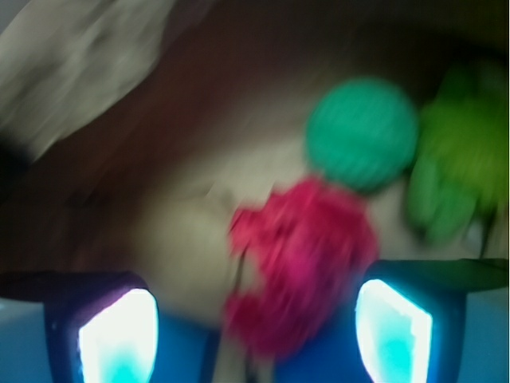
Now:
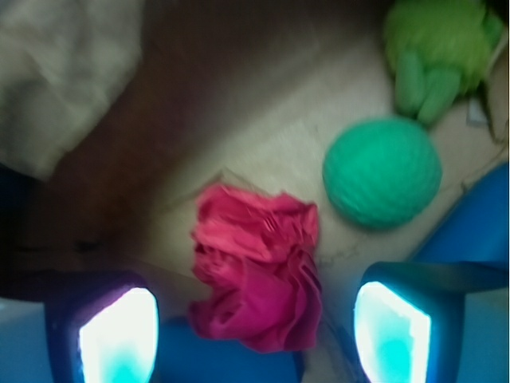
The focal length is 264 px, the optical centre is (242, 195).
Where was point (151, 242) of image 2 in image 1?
[134, 217]
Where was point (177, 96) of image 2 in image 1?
[199, 100]
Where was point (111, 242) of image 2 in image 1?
[102, 201]
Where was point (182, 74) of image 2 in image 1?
[211, 83]
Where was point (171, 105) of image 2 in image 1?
[192, 106]
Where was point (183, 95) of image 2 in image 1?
[206, 101]
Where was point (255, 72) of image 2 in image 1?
[281, 104]
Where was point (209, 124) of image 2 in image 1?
[222, 135]
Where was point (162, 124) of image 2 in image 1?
[179, 119]
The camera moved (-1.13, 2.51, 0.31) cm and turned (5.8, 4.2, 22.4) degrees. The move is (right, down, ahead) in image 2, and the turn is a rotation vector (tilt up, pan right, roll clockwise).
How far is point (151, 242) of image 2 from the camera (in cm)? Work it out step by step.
Match in image 1: (134, 217)
Lens distortion: small
Without the rotation = (134, 217) rotated by (-5.8, -4.2, -22.4) degrees = (131, 291)
Parallax in y = 291 - 242 = 49 px
Pixels from centre = 291 - 195 = 96 px
Depth = (focal length * move down - pixels from centre * move ahead) / parallax = (264 * 2.51 - 96 * 0.31) / 49 = (662.64 - 29.76) / 49 = 632.88 / 49 = 12.9 cm
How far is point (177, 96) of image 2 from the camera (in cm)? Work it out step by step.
Match in image 1: (199, 100)
Lens distortion: small
Without the rotation = (199, 100) rotated by (-5.8, -4.2, -22.4) degrees = (153, 154)
Parallax in y = 154 - 96 = 58 px
Pixels from centre = 154 - 195 = -41 px
Depth = (focal length * move down - pixels from centre * move ahead) / parallax = (264 * 2.51 - (-41) * 0.31) / 58 = (662.64 - (-12.71)) / 58 = 675.35 / 58 = 11.6 cm
